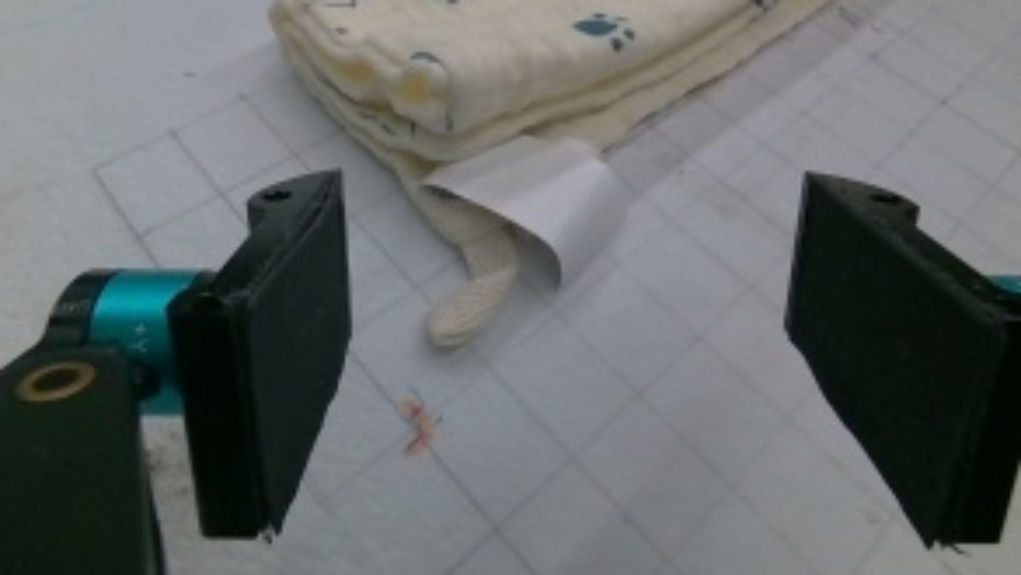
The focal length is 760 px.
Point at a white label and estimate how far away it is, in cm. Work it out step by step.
Location: (545, 203)
Opposite edges: (485, 150), (607, 238)
Apparent span = sqrt((607 - 485)**2 + (238 - 150)**2) = 150 px
Physical span ~ 3.4 cm
Depth = focal length * physical span / apparent span = 760 * 3.4 / 150 = 17.2 cm
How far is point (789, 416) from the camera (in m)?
0.153
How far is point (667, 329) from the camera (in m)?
0.163
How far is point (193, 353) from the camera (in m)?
0.068
